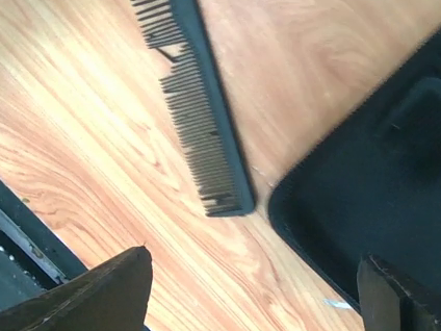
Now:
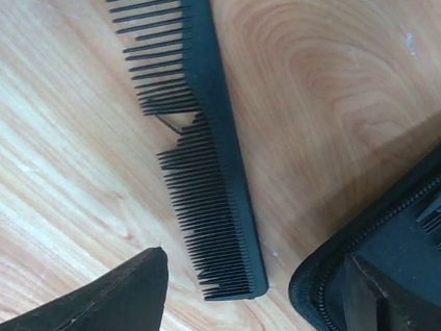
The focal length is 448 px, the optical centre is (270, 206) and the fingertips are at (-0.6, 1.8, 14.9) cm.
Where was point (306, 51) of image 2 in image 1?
out of view
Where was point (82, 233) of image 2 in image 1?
[124, 159]
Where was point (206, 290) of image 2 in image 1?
[207, 206]
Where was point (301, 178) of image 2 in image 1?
[281, 108]
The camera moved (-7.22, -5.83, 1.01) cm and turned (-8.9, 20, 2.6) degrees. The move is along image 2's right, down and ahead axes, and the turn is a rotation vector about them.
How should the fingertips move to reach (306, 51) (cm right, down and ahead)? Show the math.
In image 1: out of view, so can't triangulate
Depth: about 13.7 cm
Right of the camera = (x - centre x) * depth / focal length = (306 - 270) * 13.7 / 448 = 1.1 cm
Down from the camera = (y - centre y) * depth / focal length = (51 - 206) * 13.7 / 448 = -4.7 cm
Offset = (right, down, depth) - fingertips = (1.1, -4.7, 13.7) - (-0.6, 1.8, 14.9) = (1.7, -6.5, -1.2) cm
Between the fingers? no
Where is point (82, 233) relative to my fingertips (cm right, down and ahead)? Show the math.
In image 1: (124, 159)
Lens distortion: small
With the camera's turn undone = (124, 159) rotated by (8.9, -20, -2.6) degrees = (-94, 81)
Parallax in x = -94 - 82 = -176 px
Pixels from centre = -94 - 270 = -364 px
Depth = (focal length * move right - pixels from centre * move ahead) / parallax = (448 * (-7.22) - (-364) * 1.01) / (-176) = (-3234.56 - (-367.64)) / (-176) = -2866.92 / (-176) = 16.3 cm
Right of the camera = (x - centre x) * depth / focal length = (82 - 270) * 16.3 / 448 = -6.8 cm
Down from the camera = (y - centre y) * depth / focal length = (233 - 206) * 16.3 / 448 = 1.0 cm
Offset = (right, down, depth) - fingertips = (-6.8, 1.0, 16.3) - (-0.6, 1.8, 14.9) = (-6.2, -0.8, 1.4) cm
Between the fingers? no
